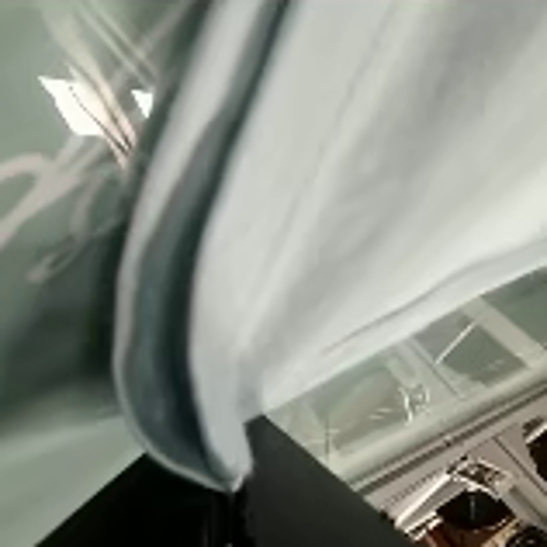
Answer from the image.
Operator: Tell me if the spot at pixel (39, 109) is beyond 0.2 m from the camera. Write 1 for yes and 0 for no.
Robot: 0
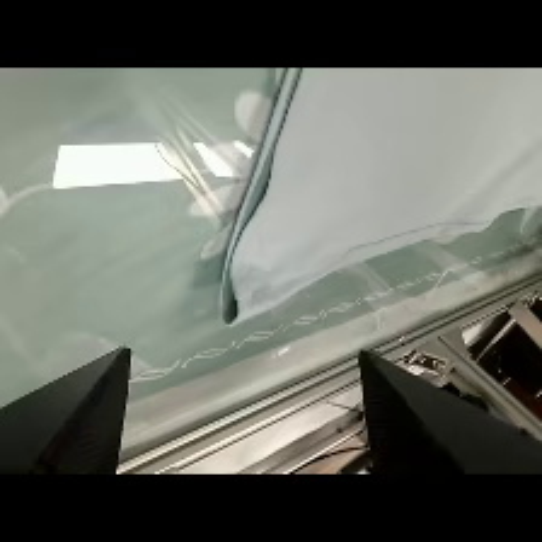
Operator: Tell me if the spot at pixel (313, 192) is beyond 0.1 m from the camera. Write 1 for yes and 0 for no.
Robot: 1
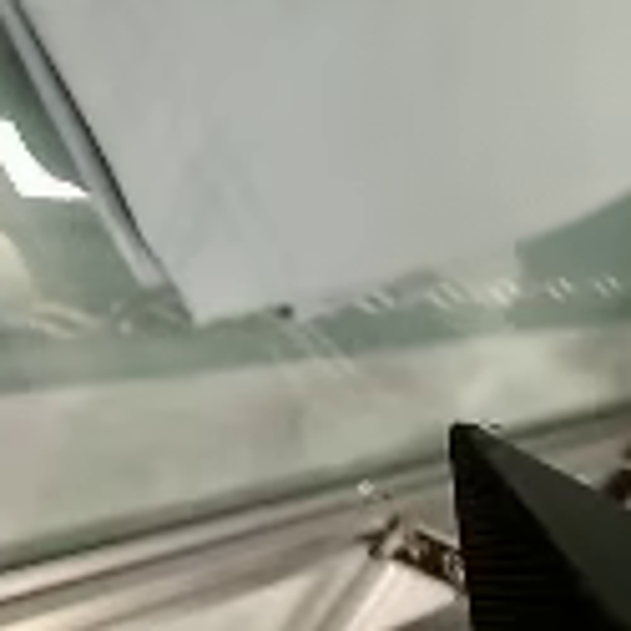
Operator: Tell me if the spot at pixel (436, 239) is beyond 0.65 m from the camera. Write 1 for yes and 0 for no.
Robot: 0
